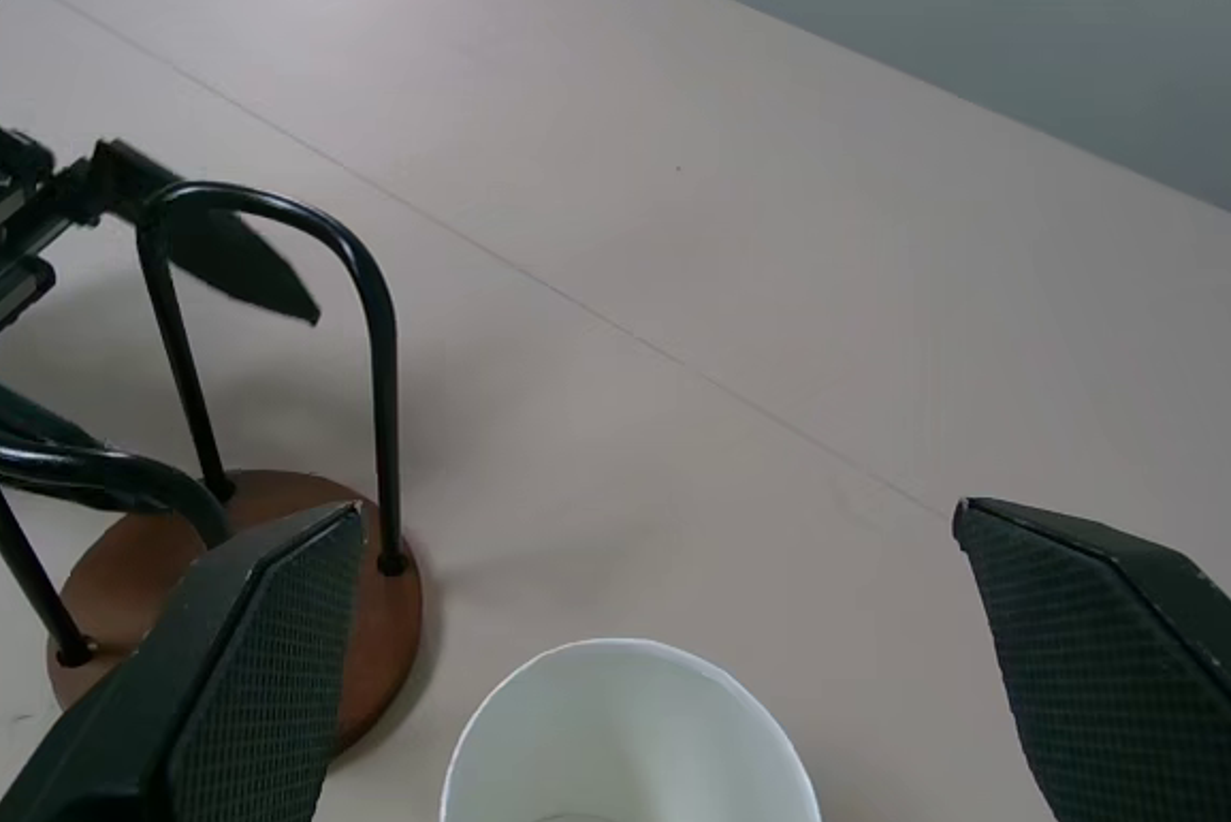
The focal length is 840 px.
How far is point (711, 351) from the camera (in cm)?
38.3
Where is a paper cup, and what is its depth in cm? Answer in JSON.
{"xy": [628, 803], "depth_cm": 22.4}
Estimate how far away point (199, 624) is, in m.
0.068
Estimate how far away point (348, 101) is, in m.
0.477
